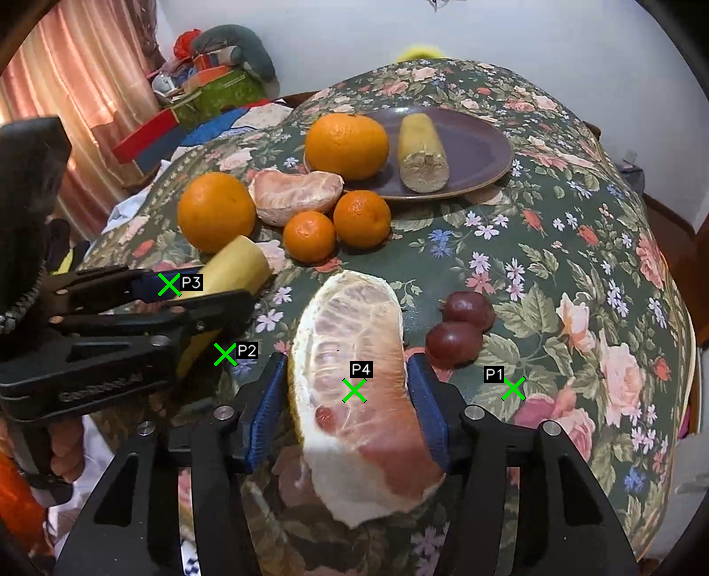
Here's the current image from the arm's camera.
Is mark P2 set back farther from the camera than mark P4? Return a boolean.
True

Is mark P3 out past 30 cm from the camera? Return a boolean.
False

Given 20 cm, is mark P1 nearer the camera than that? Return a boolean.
True

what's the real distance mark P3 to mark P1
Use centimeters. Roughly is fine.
20 cm

